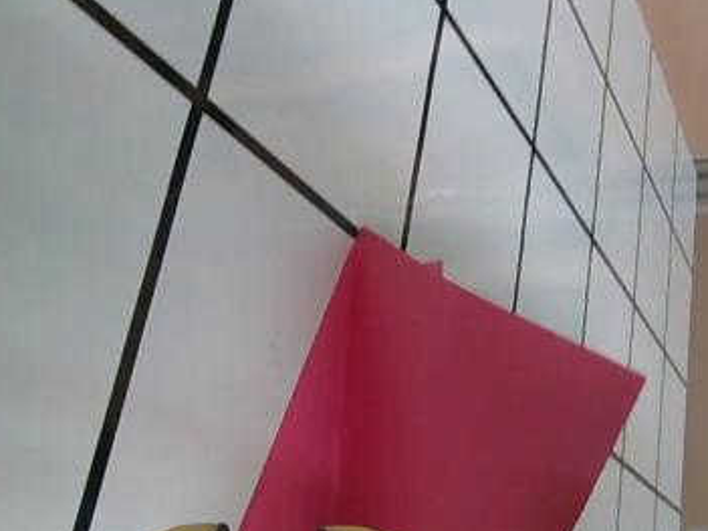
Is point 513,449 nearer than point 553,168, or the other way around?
point 513,449

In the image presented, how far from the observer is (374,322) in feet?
0.730

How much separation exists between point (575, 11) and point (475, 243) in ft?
0.620

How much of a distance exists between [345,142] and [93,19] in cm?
9.3

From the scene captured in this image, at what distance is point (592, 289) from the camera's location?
444 millimetres

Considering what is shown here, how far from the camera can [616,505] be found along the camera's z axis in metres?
0.478

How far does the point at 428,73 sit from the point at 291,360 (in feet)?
0.404

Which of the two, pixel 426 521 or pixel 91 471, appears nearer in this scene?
pixel 91 471

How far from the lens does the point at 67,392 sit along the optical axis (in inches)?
5.52

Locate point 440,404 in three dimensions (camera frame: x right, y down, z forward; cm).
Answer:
(2.2, 3.7, 21.3)

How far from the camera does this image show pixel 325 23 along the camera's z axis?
220mm

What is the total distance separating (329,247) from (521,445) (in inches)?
2.78

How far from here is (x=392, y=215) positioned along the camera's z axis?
0.821ft

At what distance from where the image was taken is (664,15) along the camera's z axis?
0.601 meters

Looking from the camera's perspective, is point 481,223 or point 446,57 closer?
point 446,57

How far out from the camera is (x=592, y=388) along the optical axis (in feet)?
0.652

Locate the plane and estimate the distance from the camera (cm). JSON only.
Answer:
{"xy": [448, 408], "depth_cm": 21.2}

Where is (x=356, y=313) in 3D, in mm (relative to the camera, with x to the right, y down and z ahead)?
(0, 14, 225)
